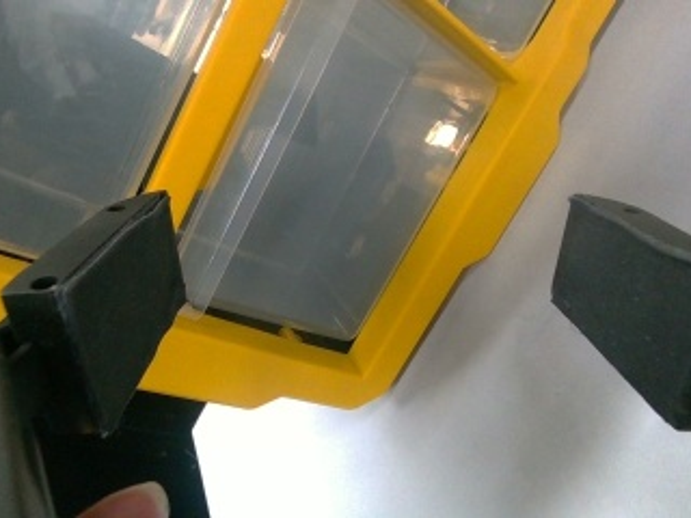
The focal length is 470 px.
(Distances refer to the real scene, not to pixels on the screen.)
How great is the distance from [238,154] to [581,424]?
123 millimetres

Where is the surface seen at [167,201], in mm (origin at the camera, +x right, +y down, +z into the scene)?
(-36, -12, 95)

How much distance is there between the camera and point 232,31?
0.121 metres

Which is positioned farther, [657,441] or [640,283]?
[657,441]

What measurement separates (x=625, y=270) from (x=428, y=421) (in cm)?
11.2

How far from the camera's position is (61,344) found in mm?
67

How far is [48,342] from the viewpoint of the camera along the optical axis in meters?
0.067

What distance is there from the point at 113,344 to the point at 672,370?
0.089 meters

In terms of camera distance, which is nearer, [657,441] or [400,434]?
[657,441]

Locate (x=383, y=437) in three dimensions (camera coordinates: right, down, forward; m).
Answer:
(0.015, 0.072, 0.190)

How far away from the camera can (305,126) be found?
0.469 ft

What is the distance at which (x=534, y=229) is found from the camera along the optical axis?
0.552 ft

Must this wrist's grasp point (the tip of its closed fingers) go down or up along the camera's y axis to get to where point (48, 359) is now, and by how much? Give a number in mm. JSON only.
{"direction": "down", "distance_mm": 19}

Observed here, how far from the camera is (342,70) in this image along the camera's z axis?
141 mm

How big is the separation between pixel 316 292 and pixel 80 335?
0.106 meters

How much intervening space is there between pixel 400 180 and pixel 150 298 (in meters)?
0.102

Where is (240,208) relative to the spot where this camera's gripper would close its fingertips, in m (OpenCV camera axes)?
(-0.033, -0.010, 0.028)

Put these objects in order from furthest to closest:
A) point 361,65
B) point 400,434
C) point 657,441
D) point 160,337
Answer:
point 400,434
point 361,65
point 657,441
point 160,337

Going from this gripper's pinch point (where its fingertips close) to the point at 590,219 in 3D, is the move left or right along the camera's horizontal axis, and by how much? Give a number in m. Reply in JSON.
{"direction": "right", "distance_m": 0.044}

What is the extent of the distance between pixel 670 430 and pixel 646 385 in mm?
53

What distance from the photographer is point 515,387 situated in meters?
0.153

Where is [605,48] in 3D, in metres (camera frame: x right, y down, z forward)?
(0.094, -0.076, 0.170)

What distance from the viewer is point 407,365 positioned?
7.63 inches

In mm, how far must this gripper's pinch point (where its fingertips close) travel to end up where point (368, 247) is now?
63

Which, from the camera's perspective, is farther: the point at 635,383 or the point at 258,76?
the point at 258,76

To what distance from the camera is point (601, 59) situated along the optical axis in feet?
0.558

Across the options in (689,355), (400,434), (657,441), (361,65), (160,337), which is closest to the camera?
(689,355)
